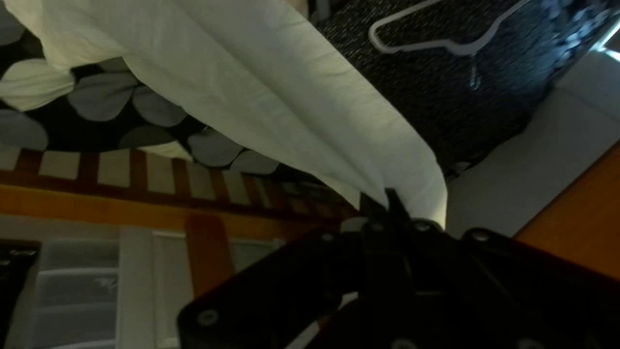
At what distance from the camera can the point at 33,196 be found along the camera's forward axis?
622mm

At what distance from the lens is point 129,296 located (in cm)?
66.8

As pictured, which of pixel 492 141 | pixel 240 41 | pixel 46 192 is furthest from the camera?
pixel 492 141

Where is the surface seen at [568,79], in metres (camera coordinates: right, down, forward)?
(0.792, -0.298, 1.103)

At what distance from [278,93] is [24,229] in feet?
2.404

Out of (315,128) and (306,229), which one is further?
(306,229)

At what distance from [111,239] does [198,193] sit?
7.95 inches

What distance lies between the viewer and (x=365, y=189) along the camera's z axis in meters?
0.171

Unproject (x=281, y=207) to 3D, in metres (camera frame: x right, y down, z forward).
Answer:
(-0.085, 0.087, 0.962)

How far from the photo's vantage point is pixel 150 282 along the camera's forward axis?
0.708 m

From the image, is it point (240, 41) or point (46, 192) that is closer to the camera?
point (240, 41)

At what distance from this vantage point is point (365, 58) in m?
0.741

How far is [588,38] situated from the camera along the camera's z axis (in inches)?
41.44

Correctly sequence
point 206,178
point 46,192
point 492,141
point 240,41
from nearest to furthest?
point 240,41 → point 46,192 → point 206,178 → point 492,141

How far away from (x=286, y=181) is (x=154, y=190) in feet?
1.198

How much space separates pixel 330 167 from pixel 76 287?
2.284ft

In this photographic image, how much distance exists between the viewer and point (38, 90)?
61.8 cm

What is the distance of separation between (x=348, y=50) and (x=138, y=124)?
44.1cm

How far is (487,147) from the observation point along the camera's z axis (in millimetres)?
1069

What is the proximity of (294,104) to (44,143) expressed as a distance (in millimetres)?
713

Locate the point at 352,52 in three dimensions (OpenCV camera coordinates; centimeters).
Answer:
(8.1, -25.3, 73.3)

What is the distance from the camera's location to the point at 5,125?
640 millimetres

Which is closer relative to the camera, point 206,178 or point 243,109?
point 243,109
